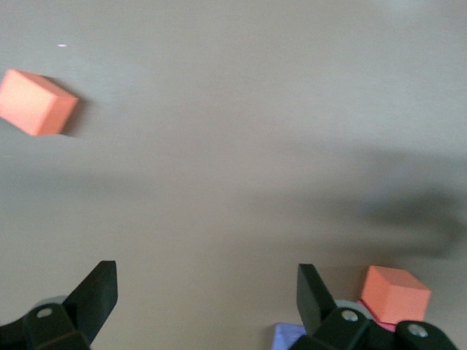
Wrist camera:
(1) Would shifting the orange block located at x=28, y=100 to the right, in the camera's view, reduce its clearance from the light blue block located at x=286, y=333? Answer in JSON.
Solution: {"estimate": "yes"}
(2) If the gripper were directly over the light blue block located at x=286, y=333 but should be over the orange block located at x=28, y=100, which way should it shift to correct the error, left or right? Answer in JSON.
Solution: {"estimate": "left"}
